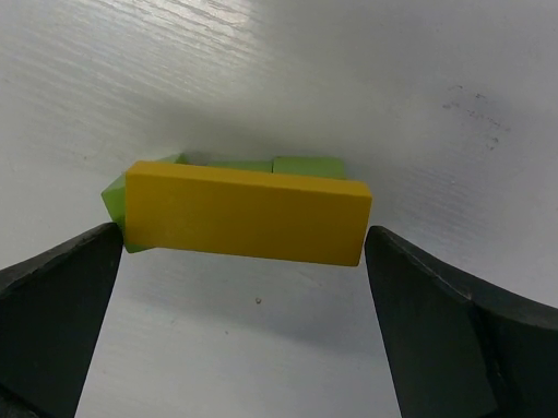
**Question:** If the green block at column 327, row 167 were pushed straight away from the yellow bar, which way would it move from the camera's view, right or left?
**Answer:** Right

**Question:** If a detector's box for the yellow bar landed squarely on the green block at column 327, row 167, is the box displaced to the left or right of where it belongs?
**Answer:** Right

